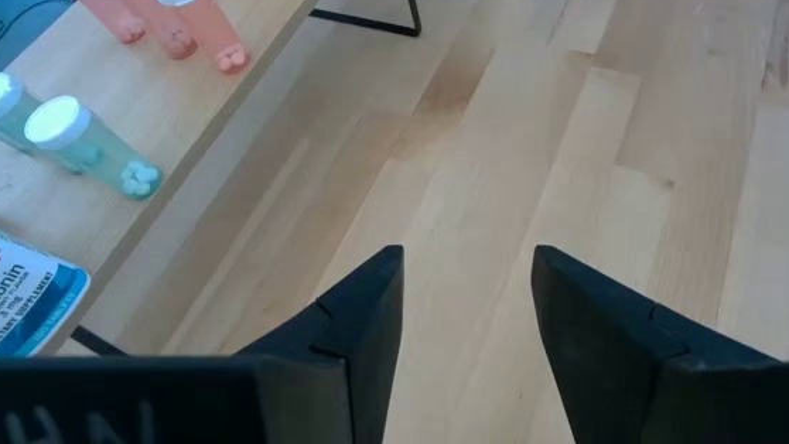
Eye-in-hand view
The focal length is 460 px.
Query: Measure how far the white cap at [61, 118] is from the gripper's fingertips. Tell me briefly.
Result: About 21.0 centimetres straight-line.
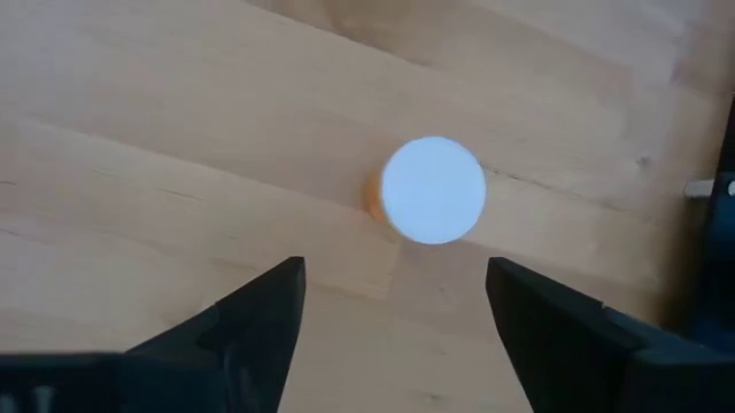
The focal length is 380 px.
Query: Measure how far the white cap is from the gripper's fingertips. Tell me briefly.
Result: About 5.5 centimetres straight-line.
